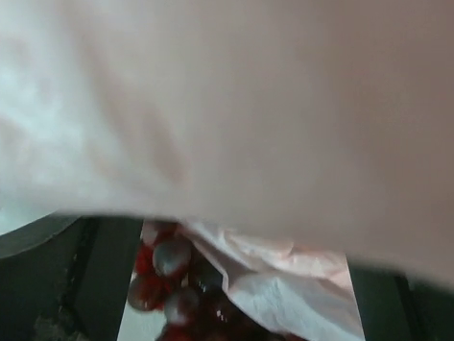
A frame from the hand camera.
* **fingertips to the dark brown round fruit @ <173, 253> (cm):** 8.6
